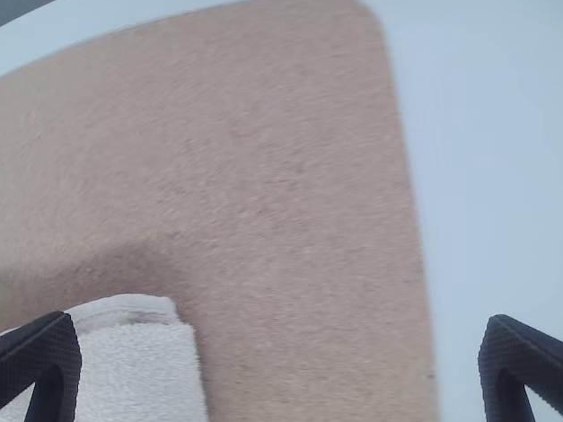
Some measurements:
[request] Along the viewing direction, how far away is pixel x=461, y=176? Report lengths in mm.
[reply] 257 millimetres
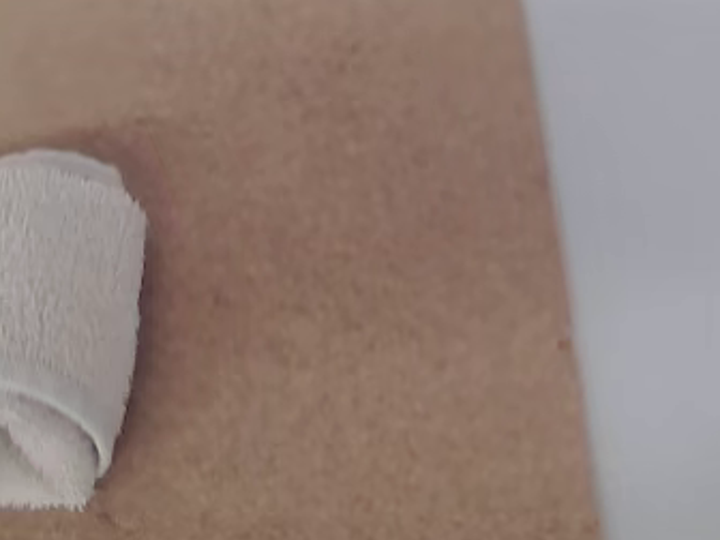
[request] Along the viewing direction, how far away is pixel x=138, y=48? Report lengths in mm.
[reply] 406 millimetres
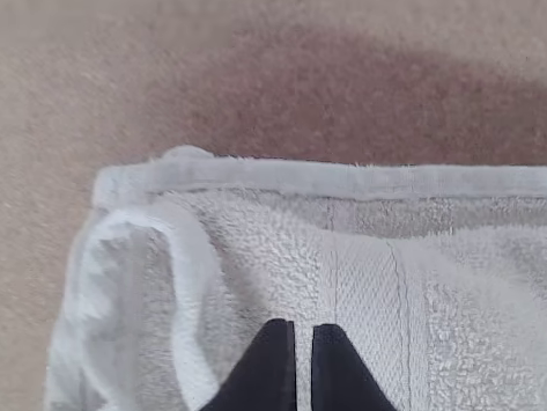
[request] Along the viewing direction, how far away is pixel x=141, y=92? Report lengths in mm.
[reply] 228 millimetres
